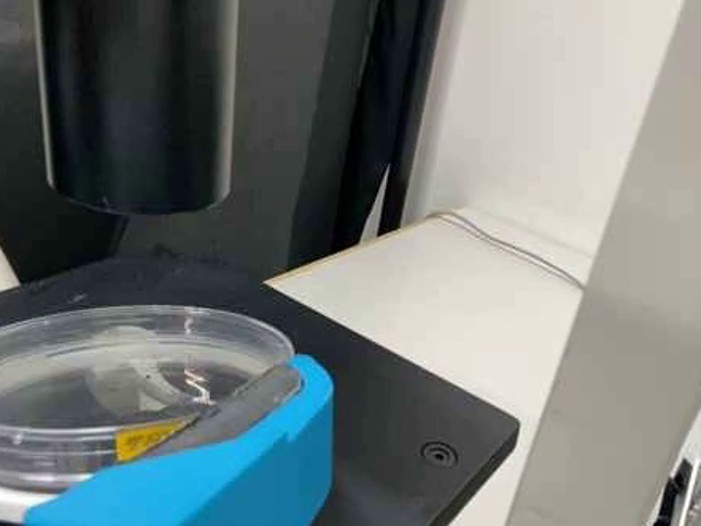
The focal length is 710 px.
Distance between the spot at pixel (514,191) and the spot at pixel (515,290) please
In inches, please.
approximately 8.8 inches
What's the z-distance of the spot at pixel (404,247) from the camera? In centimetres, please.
approximately 85.7 centimetres
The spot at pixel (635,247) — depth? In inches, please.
approximately 4.1 inches
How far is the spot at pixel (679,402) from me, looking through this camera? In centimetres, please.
approximately 10.6 centimetres
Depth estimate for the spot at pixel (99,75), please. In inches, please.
approximately 6.4 inches
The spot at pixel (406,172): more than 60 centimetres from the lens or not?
yes
